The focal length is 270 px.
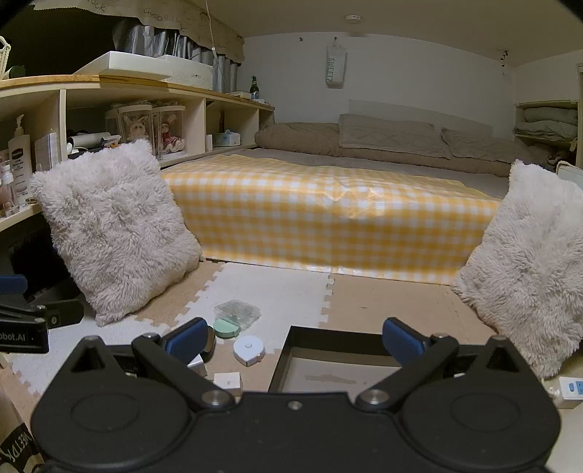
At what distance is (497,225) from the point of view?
0.488 metres

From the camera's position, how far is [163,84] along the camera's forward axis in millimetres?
696

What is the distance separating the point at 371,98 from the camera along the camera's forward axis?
1702 millimetres

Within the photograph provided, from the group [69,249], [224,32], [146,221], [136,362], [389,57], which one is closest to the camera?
[136,362]

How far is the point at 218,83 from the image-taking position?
1530 millimetres

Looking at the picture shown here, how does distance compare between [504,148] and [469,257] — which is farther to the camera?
[504,148]

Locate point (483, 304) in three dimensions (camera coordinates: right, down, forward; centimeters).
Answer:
(39.8, 11.3, 47.8)

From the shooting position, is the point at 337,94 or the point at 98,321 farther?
the point at 337,94

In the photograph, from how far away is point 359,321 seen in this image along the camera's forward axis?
515 millimetres

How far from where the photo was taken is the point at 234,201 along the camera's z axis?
63.5 centimetres

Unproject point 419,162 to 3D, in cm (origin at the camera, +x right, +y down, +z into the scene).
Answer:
(74.4, -55.2, 148.2)

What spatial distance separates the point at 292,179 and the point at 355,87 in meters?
1.539

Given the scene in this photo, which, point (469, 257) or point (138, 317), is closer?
point (138, 317)

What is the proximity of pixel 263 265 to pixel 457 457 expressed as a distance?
0.701 m

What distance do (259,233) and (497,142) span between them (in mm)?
1891

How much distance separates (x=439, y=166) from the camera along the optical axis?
4.805 feet

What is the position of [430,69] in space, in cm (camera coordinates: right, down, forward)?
(98.0, -135.4, 149.2)

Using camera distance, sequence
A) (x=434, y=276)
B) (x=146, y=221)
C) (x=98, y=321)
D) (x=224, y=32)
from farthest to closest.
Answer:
1. (x=224, y=32)
2. (x=434, y=276)
3. (x=146, y=221)
4. (x=98, y=321)

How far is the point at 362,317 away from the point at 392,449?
51.1 cm

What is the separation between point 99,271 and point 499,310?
0.812 meters

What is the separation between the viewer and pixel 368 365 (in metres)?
0.403

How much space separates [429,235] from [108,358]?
2.095 ft

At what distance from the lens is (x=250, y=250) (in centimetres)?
72.2
